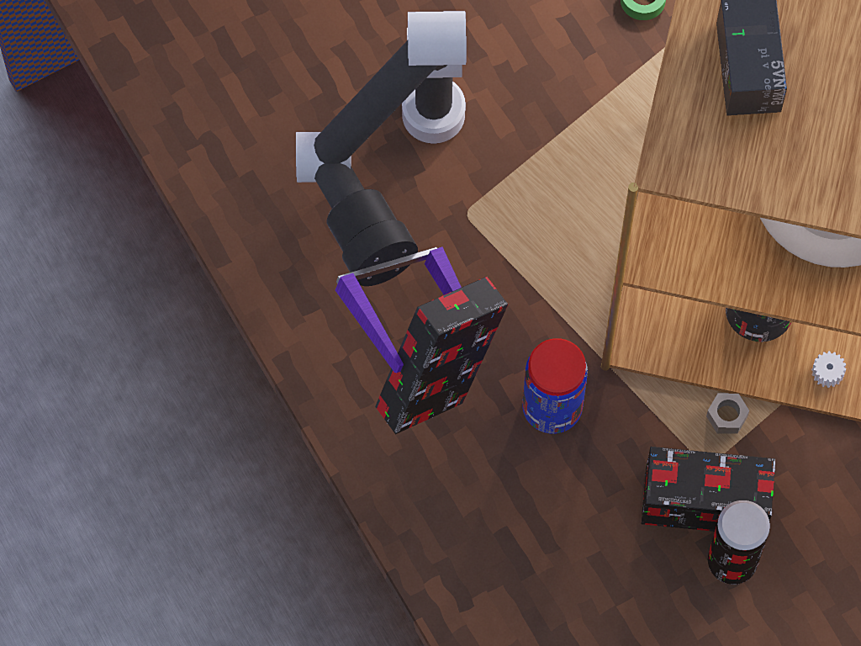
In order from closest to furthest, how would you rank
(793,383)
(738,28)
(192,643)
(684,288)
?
1. (738,28)
2. (684,288)
3. (793,383)
4. (192,643)

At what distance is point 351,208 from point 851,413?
1.907 ft

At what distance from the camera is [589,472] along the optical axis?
3.577 m

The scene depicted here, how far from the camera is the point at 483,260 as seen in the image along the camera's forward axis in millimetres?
3661

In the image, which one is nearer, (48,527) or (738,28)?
(738,28)

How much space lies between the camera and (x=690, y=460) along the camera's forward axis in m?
3.503

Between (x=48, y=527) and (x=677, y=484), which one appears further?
(x=48, y=527)

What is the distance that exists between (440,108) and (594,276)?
248 millimetres

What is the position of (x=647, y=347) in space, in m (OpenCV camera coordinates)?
(0.233, 0.027, 3.617)

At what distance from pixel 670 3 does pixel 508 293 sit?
1.298 ft

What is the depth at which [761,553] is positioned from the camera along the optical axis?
3.472 meters

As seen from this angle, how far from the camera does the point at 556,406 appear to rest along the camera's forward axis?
3.503m

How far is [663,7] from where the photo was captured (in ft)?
12.362

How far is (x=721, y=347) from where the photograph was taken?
142.41 inches

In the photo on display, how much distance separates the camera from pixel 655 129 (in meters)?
3.173

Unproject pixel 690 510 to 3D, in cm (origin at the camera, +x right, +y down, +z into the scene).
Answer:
(27.1, 19.6, 349.6)

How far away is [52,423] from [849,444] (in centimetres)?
115.7
